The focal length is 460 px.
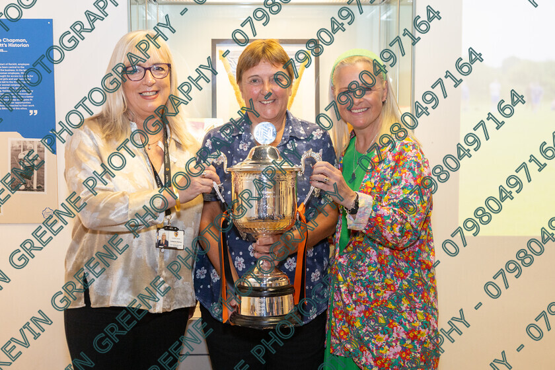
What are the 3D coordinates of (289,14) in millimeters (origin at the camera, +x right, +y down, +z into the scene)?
(68, -952, 2539)

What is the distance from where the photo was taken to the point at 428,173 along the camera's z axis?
173cm

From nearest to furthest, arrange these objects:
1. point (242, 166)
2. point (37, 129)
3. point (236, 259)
point (242, 166) → point (236, 259) → point (37, 129)

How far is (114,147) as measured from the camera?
179cm

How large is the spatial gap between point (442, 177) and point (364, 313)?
1226 mm

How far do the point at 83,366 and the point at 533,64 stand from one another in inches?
114

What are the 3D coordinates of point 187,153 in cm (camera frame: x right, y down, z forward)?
(-38, -13, 195)

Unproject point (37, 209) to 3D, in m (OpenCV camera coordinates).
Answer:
(-1.37, 0.14, 2.60)

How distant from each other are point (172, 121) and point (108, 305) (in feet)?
2.61

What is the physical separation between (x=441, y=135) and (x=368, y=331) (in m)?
1.35

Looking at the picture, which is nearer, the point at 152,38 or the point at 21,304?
the point at 152,38

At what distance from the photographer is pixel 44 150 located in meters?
2.59

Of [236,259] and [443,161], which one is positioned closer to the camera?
[236,259]

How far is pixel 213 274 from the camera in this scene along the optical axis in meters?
1.98

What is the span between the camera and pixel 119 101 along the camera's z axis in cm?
182

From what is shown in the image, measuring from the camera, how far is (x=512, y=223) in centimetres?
278

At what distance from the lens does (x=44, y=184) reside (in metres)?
2.59

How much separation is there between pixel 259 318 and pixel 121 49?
3.84 ft

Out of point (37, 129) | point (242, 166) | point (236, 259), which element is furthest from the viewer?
point (37, 129)

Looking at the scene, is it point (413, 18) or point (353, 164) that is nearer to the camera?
point (353, 164)

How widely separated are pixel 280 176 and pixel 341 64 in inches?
22.6

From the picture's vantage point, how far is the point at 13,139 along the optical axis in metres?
2.56

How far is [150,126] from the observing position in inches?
75.2
